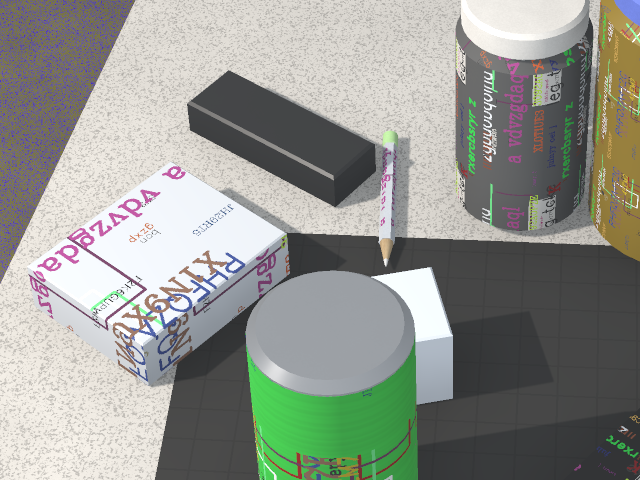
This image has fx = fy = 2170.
Looking through the camera, the block at (282, 138) is about 107.3 cm away.
The depth of the box at (159, 271) is 100.0 cm.
Along the camera's viewing axis, the pencil at (388, 194) is 106.0 cm out.
